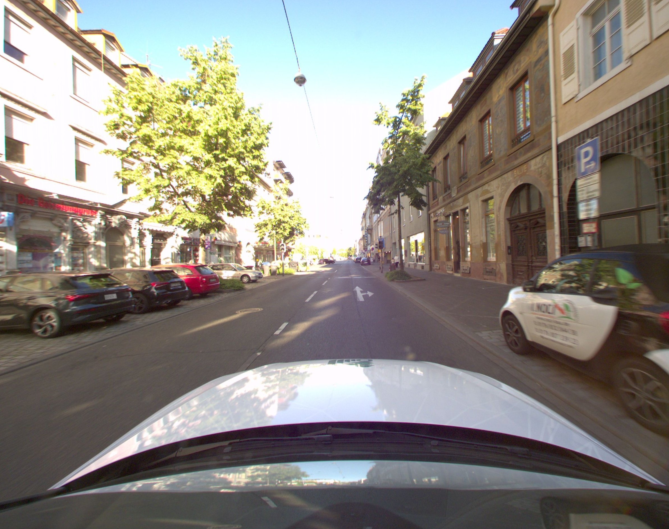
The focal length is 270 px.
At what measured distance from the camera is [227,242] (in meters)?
28.3

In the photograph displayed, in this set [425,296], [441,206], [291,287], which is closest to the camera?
[425,296]

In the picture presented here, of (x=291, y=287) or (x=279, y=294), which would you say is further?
(x=291, y=287)

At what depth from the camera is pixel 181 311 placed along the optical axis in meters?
9.07

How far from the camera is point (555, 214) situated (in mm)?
7936

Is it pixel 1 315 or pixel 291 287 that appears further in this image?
pixel 291 287

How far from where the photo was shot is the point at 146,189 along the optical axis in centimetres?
1146

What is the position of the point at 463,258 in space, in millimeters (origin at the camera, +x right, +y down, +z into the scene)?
(7378, -329, 15180)

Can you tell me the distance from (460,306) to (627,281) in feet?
17.7

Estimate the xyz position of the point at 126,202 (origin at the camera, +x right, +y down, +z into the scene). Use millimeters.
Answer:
(-11478, -3412, 15611)

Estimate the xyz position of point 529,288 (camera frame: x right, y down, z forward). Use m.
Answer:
(2.64, 0.32, 3.58)

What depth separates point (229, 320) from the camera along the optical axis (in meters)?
7.22

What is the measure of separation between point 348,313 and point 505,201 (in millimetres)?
8373

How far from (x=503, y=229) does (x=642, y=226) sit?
16.7 ft

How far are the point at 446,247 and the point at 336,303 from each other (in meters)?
11.7

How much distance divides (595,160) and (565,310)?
3.55 metres

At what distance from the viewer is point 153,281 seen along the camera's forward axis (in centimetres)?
905

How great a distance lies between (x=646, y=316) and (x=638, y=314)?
0.23 ft

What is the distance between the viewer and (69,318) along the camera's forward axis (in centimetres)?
624

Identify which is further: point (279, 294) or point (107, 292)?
point (279, 294)

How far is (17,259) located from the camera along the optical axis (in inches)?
432

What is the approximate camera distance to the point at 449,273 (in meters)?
17.1

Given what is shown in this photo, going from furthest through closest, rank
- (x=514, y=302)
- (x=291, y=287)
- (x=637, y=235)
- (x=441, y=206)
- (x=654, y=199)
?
(x=441, y=206) → (x=291, y=287) → (x=637, y=235) → (x=654, y=199) → (x=514, y=302)
